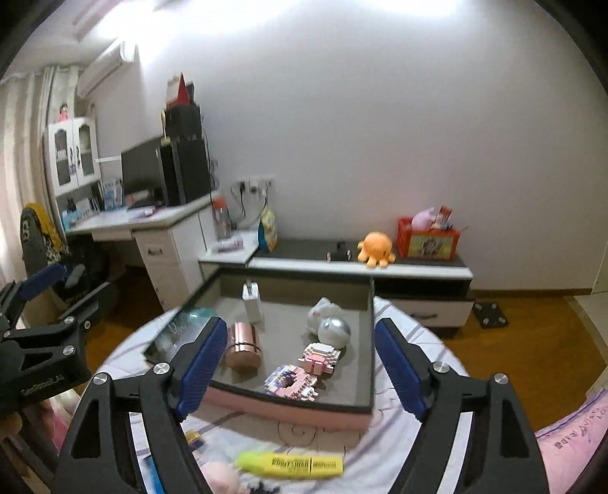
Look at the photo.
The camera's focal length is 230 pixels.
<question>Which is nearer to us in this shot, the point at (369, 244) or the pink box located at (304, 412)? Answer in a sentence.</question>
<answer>Weighing the point at (369, 244) against the pink box located at (304, 412) for camera distance, the nearer is the pink box located at (304, 412).</answer>
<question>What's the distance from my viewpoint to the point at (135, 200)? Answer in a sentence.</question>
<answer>The photo places the point at (135, 200) at a depth of 149 cm.</answer>
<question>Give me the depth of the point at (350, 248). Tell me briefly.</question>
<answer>The point at (350, 248) is at a depth of 123 cm.</answer>
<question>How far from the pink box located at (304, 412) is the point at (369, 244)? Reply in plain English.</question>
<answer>Straight-line distance, the point at (369, 244) to the pink box located at (304, 412): 97 cm.</answer>
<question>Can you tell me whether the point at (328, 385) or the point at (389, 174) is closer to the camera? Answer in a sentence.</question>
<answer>Looking at the point at (328, 385) and the point at (389, 174), what sits nearer the lens is the point at (328, 385).</answer>
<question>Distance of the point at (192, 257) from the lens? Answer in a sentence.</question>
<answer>Measured from the camera, the point at (192, 257) is 115 cm away.</answer>
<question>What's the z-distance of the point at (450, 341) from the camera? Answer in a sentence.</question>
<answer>The point at (450, 341) appears at a camera distance of 105 cm.</answer>
